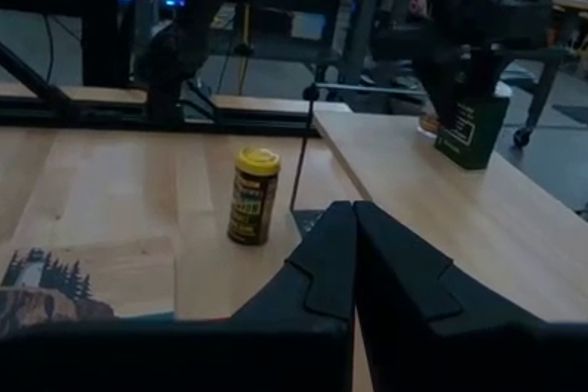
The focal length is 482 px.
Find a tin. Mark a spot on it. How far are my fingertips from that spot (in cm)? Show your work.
Where the fingertips would meet: at (353, 219), depth ≈ 10.9 cm
Tin: at (466, 124), depth ≈ 48.2 cm
Forward = object depth − fingertip depth = 48.2 − 10.9 = 37.3 cm
Right of the fingertips ≈ 15.0 cm
Down from the fingertips ≈ -3.2 cm
Distance = √(forward² + right² + down²) = √(37.3² + 15.0² + (-3.2)²) = 40.3 cm
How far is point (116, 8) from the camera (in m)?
1.063
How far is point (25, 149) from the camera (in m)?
0.661
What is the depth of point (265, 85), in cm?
317.4
